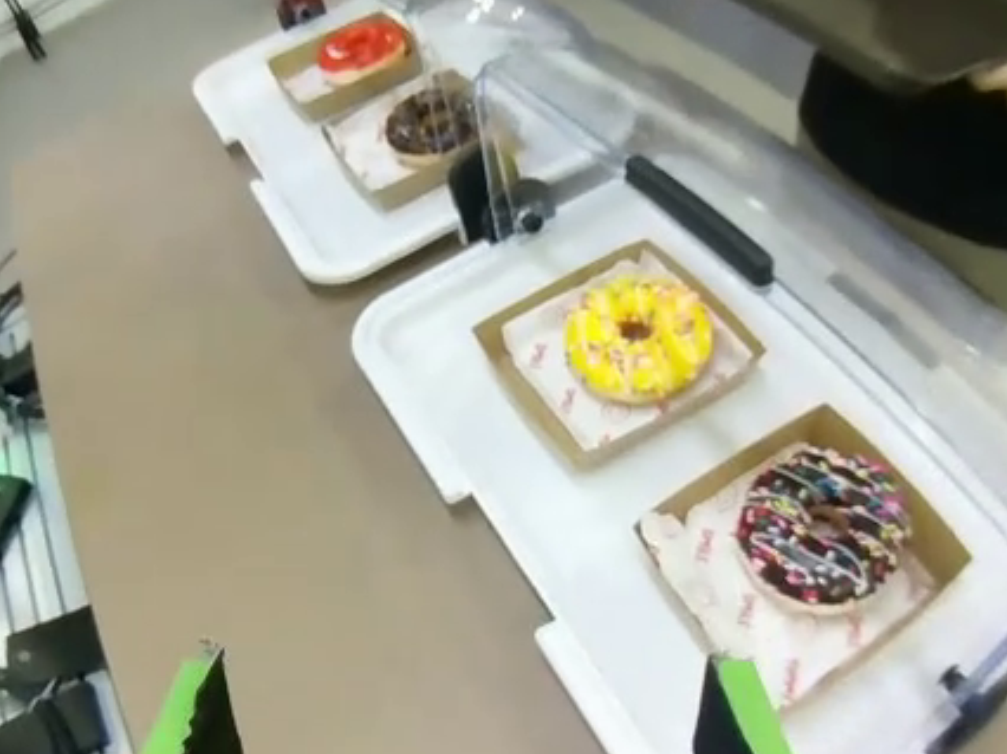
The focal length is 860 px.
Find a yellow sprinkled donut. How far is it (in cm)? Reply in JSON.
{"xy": [639, 334], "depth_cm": 54.2}
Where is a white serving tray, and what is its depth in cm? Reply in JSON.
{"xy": [622, 651], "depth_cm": 44.3}
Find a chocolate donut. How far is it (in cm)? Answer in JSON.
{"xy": [433, 121], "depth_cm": 72.0}
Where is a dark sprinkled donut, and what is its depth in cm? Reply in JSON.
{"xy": [823, 528], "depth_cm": 41.5}
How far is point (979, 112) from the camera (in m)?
0.517
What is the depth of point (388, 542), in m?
0.521
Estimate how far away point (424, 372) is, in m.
0.584
